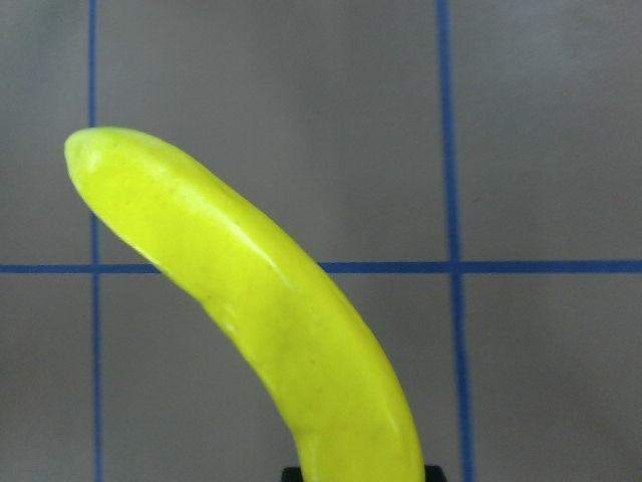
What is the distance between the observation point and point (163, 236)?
5.50 inches

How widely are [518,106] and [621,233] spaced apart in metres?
0.126

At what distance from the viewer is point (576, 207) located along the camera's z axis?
36.0 cm

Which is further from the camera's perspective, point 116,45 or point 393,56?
point 116,45

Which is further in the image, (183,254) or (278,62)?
(278,62)

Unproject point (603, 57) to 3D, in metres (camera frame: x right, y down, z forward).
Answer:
(0.215, -0.138, 0.351)

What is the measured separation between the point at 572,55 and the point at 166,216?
1.164 feet

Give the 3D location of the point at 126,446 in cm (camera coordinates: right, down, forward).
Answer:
(-22.4, 23.9, 53.2)

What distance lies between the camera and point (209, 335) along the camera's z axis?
0.488 metres

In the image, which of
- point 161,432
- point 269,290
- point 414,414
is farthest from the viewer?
point 161,432

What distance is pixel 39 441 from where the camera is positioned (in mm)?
584

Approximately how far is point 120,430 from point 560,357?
472mm

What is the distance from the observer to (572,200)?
1.184ft

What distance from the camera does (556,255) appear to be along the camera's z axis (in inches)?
14.41

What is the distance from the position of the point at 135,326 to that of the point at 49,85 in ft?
1.036

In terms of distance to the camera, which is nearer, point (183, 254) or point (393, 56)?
point (183, 254)

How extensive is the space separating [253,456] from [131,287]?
0.748ft

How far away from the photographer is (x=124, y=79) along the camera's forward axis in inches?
21.30

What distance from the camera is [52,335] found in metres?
0.574

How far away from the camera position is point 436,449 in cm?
40.5

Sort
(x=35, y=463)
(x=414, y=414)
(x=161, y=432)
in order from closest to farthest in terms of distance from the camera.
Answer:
(x=414, y=414) → (x=161, y=432) → (x=35, y=463)

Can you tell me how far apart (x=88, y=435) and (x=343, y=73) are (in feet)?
1.663

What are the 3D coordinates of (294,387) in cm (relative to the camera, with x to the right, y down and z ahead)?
(-0.8, 4.1, 13.0)
